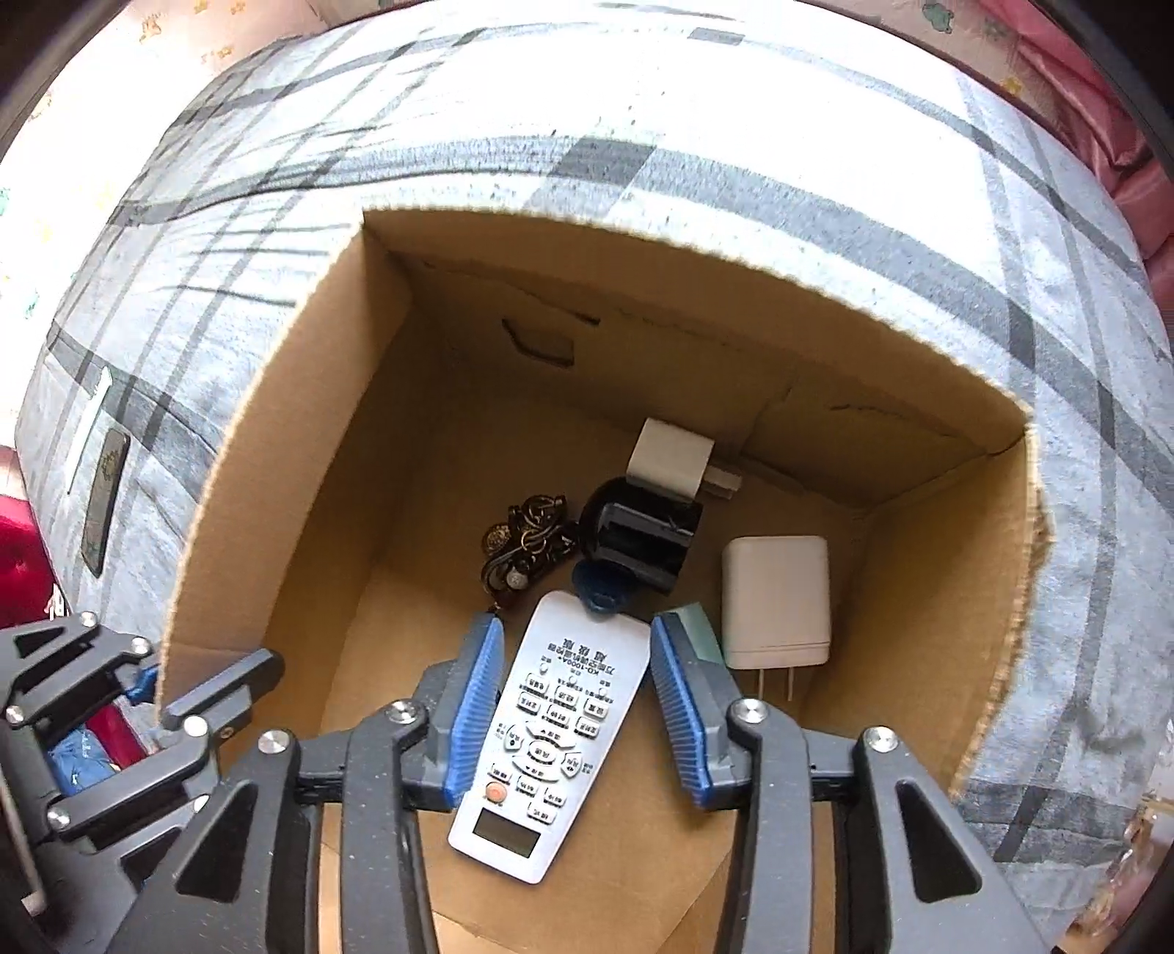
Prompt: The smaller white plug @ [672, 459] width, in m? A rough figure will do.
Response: Something like 0.03 m.

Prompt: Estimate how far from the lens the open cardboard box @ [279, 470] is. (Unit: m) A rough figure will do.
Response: Maybe 0.12 m.

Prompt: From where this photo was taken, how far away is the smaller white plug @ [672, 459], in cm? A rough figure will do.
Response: About 17 cm from the camera.

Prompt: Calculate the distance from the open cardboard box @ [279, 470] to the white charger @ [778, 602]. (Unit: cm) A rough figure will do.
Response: Somewhere around 18 cm.

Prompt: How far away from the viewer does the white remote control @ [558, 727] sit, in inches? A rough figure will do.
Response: Around 6 in.

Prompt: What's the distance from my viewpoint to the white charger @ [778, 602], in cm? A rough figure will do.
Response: Estimated at 15 cm.

